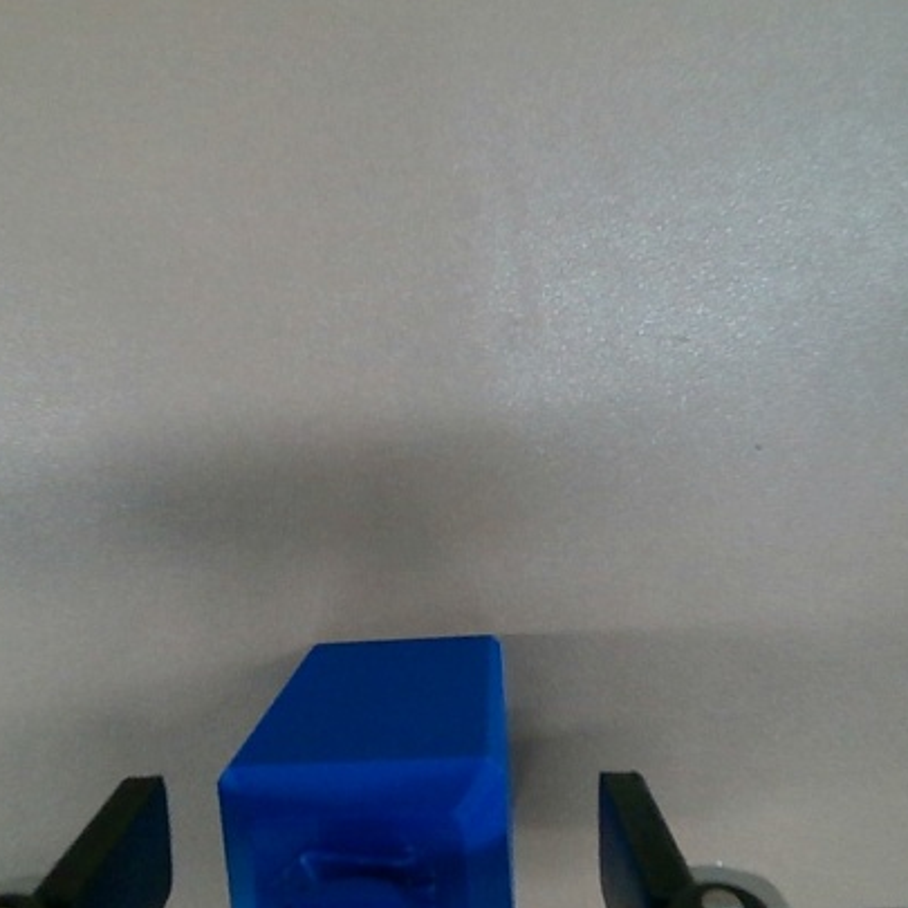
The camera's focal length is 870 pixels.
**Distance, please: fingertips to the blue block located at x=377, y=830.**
0.8 inches.

